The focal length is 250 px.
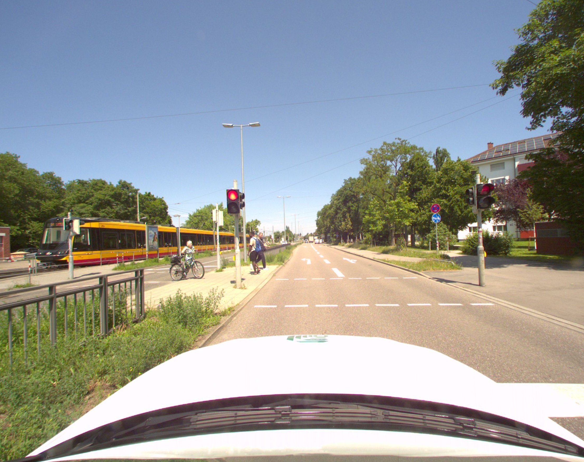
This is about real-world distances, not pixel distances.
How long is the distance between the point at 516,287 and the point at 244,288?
7.80m

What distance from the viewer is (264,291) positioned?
24.6 ft

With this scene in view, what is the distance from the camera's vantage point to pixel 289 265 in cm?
1526

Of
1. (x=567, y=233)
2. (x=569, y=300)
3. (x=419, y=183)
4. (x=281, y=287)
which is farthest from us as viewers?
(x=419, y=183)

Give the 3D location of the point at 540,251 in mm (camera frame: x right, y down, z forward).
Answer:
(17550, 1453, 17022)

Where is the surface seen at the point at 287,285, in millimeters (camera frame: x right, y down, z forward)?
(-134, 1783, 8300)

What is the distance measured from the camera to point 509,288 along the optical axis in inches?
266

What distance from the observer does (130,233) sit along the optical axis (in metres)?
21.3

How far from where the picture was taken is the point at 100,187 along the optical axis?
56168 mm

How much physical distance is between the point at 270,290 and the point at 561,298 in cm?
713

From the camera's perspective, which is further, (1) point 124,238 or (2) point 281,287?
(1) point 124,238

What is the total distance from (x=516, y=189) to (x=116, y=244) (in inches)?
1508

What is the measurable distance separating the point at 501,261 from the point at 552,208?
3.55 meters

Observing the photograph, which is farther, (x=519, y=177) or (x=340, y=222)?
(x=340, y=222)

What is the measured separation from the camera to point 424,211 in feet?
99.4

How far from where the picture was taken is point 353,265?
14124mm

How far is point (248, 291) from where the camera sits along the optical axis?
7285 mm

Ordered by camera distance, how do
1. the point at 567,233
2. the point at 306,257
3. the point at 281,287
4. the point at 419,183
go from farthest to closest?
1. the point at 419,183
2. the point at 306,257
3. the point at 567,233
4. the point at 281,287

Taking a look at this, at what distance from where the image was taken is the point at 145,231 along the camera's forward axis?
23452mm

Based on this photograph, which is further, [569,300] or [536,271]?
[536,271]

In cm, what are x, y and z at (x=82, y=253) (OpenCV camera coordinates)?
(-1352, 148, 1716)

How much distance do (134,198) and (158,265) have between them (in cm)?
4586

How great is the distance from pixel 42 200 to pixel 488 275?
9943 cm
